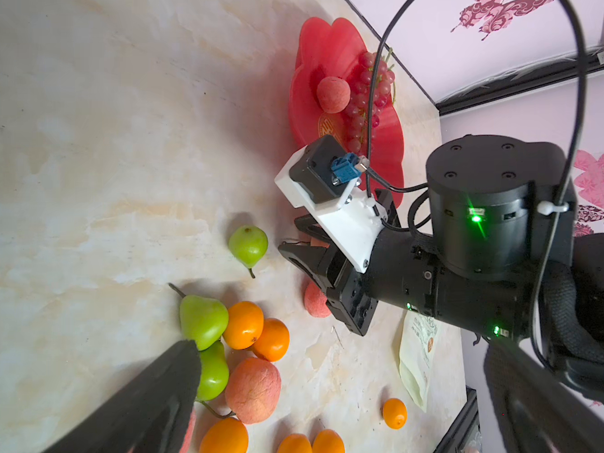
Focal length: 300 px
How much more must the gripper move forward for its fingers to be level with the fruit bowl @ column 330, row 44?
14.0in
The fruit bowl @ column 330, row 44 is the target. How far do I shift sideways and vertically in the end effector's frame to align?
Left by 0.2in and up by 2.5in
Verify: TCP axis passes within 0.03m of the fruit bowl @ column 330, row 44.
No
